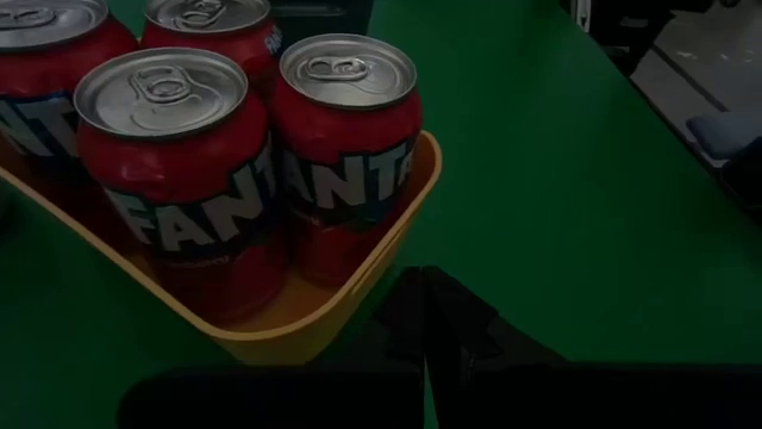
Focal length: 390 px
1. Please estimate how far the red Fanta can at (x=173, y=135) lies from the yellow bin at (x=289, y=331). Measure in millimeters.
73 mm
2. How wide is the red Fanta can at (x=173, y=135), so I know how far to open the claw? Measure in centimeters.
6.0 cm
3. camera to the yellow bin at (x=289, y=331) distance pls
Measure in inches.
5.1 in
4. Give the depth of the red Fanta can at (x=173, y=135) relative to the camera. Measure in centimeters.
11.8 cm
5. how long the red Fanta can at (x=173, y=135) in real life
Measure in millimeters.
124 mm
